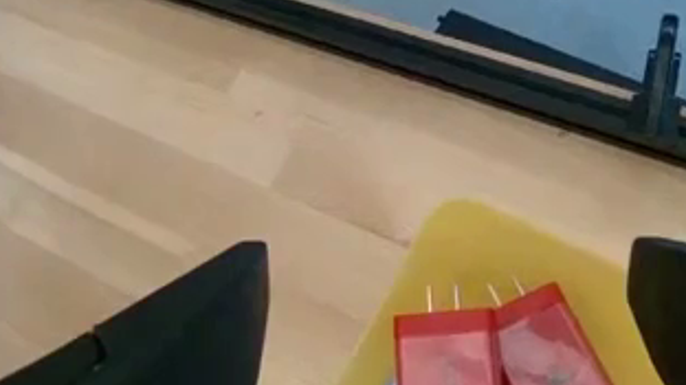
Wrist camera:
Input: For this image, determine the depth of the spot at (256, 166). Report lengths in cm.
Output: The spot at (256, 166) sits about 44.7cm away.
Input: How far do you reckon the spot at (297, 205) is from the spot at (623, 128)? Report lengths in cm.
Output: About 19.0cm.
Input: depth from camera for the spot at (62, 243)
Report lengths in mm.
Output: Looks like 462mm.
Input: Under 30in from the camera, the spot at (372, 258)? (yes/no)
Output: Yes
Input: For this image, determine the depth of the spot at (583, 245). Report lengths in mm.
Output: Estimated at 372mm.
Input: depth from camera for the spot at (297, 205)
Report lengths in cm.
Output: Looks like 42.8cm.
